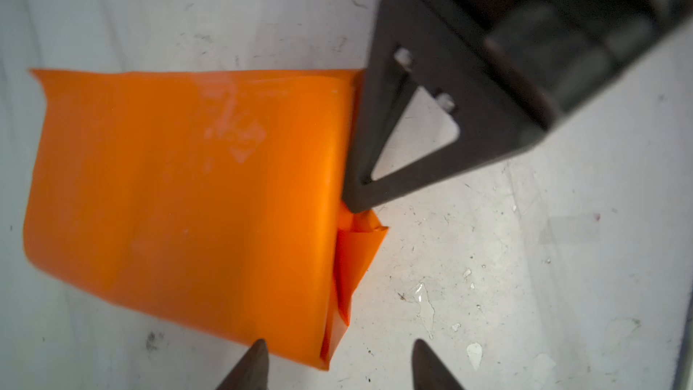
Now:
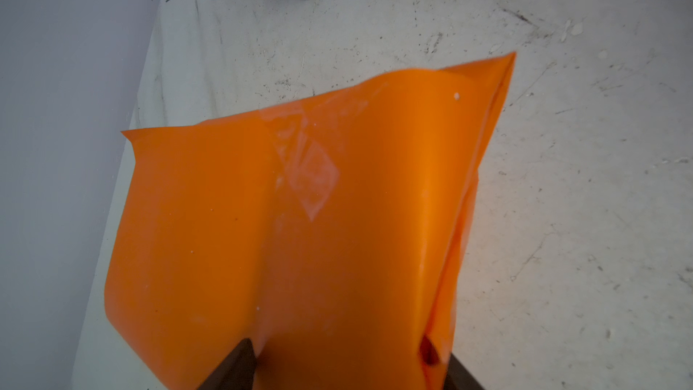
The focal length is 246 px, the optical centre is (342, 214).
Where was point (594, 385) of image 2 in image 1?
[403, 275]
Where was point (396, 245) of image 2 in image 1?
[294, 187]
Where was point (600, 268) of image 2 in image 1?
[414, 213]
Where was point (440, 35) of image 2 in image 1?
[344, 39]
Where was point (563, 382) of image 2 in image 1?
[390, 276]
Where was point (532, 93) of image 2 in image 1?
hidden
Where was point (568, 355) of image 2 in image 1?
[394, 261]
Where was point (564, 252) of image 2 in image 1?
[399, 204]
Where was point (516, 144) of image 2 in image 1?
hidden
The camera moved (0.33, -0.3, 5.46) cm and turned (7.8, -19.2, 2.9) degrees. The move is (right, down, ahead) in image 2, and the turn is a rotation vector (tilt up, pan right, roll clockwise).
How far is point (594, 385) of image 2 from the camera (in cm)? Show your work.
Same point in image 1: (403, 275)
Lens distortion: small, but non-square pixels can throw off triangulation
Depth by eye ≈ 10.5 cm
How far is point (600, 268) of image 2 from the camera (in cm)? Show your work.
Same point in image 1: (414, 213)
Lens distortion: small
With the camera's turn undone = (414, 213) rotated by (-7.8, 19.2, -2.9) degrees = (520, 243)
Disparity in x = 520 - 600 = -80 px
Pixels from centre = 520 - 342 = 178 px
Depth = (focal length · move right - pixels from centre · move ahead) / disparity = (246 · 0.33 - 178 · 5.46) / (-80) = (81.18 - 971.88) / (-80) = -890.7 / (-80) = 11.1 cm
